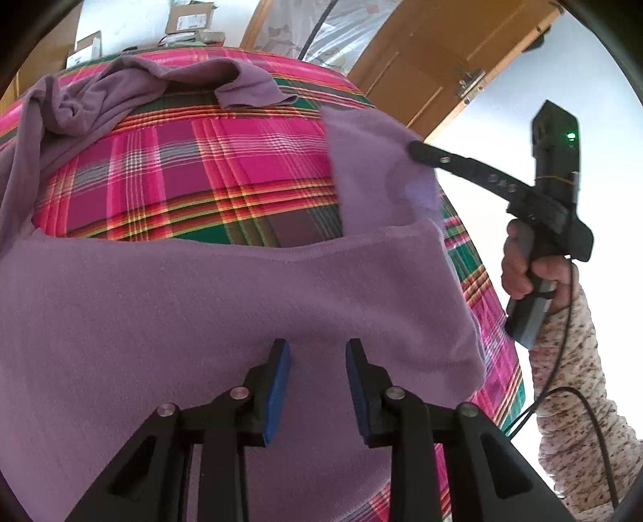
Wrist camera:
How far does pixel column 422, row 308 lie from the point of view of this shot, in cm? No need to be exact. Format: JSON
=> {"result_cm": 17}
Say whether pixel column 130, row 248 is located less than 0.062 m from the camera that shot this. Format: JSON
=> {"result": false}
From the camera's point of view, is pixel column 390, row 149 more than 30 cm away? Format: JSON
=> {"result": false}
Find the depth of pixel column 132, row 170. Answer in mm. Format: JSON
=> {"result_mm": 128}
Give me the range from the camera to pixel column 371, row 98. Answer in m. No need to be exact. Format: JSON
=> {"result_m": 1.16}
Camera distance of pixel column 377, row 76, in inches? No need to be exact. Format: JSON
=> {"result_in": 43}
